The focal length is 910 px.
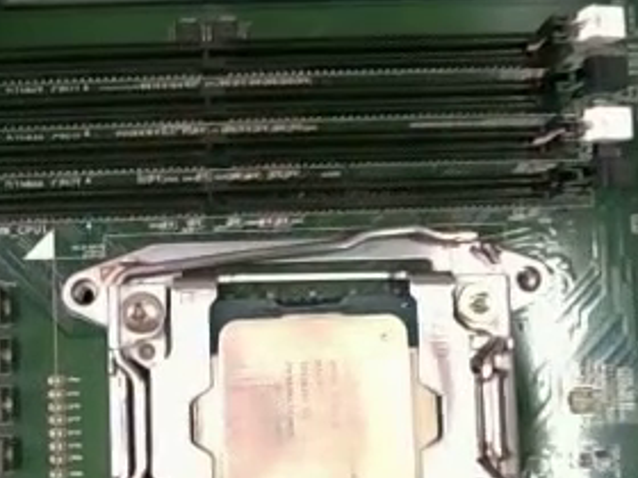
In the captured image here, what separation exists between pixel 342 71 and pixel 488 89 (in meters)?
0.031

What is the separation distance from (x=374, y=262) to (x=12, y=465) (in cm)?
8.6

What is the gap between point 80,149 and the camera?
7.37 inches

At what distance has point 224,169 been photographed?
19.3 cm

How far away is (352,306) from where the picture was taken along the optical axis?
188mm

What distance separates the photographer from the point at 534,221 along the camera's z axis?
200 millimetres

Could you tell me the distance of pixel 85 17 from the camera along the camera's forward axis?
194 mm

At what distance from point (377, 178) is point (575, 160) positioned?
40 millimetres

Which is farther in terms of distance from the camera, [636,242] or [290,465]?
[636,242]

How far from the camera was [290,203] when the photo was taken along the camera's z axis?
0.192m

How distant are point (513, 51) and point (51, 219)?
10.4 cm

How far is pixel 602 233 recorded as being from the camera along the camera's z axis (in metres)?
0.202

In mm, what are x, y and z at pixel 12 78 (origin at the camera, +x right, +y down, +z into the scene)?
(-65, -34, 188)

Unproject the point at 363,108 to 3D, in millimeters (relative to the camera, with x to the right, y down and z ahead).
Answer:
(9, -28, 196)

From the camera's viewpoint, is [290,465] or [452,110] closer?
[290,465]

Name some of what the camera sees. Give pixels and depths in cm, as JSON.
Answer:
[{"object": "silvery cpu cover", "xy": [146, 424], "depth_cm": 17.9}]

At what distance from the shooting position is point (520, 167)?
20.0 cm
